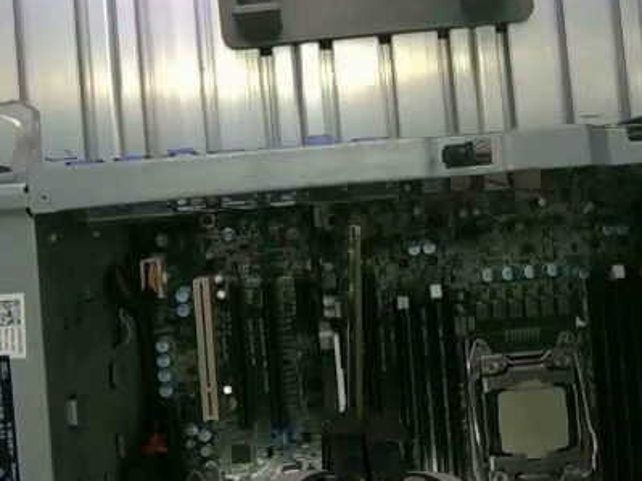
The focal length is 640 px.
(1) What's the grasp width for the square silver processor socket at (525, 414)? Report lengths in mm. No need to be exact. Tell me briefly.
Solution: Roughly 45 millimeters.
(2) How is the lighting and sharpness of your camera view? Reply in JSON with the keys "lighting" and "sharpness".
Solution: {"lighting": "uneven, with bright glare on the metal at the top and a dark interior below", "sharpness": "slightly soft"}
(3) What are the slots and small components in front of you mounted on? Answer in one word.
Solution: Motherboard
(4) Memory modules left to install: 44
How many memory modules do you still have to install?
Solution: 44 memory modules
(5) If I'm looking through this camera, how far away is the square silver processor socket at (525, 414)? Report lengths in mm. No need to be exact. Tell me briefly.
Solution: Around 393 millimeters.
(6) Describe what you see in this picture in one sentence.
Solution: An open metal computer case is seen from above, with a dark circuit board full of slots, capacitors and a square processor held in a metal frame, and black gripper tips at the bottom edge.
